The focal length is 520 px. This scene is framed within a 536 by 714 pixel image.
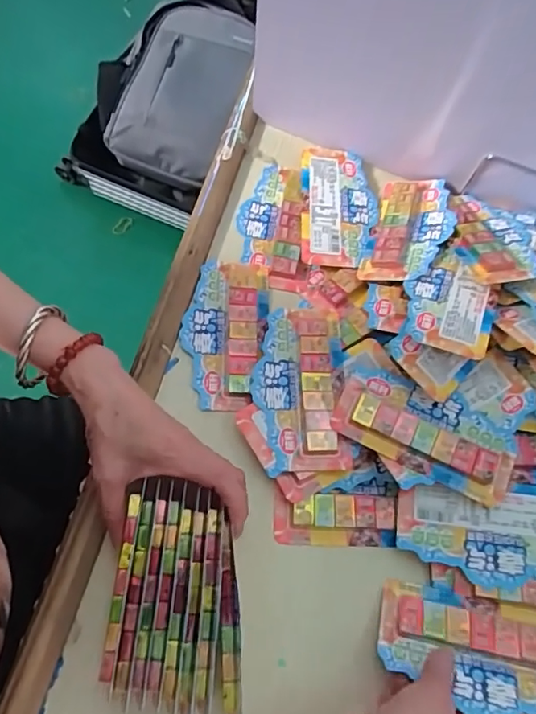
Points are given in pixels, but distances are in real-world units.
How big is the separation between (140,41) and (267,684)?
1.348m

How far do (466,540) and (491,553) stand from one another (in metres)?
0.020

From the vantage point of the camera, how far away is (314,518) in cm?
42.1

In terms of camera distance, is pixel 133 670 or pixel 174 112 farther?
pixel 174 112

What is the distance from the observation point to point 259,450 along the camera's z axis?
42.5 cm

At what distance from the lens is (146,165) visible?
117.9cm

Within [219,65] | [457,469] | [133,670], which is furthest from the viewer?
[219,65]

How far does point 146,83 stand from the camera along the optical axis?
1.183 meters

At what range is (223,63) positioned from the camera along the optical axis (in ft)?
3.851

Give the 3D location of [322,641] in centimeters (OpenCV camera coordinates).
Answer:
(4.1, 21.3, 39.0)

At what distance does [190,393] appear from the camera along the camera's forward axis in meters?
0.452

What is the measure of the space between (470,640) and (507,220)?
37.1 centimetres

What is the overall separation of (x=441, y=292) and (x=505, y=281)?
0.053m

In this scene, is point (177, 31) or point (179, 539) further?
point (177, 31)

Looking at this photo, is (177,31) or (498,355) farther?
(177,31)

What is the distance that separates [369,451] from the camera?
0.436 m

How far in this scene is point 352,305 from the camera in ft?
1.611

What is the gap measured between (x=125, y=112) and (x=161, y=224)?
0.258 m

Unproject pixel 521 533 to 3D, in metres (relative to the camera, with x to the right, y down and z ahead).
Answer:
(0.197, 0.137, 0.403)

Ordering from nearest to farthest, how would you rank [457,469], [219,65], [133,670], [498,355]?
[133,670] < [457,469] < [498,355] < [219,65]

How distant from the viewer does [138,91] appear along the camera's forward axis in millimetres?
1187

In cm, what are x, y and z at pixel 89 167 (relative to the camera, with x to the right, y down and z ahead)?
(-39.5, -42.0, 115.2)
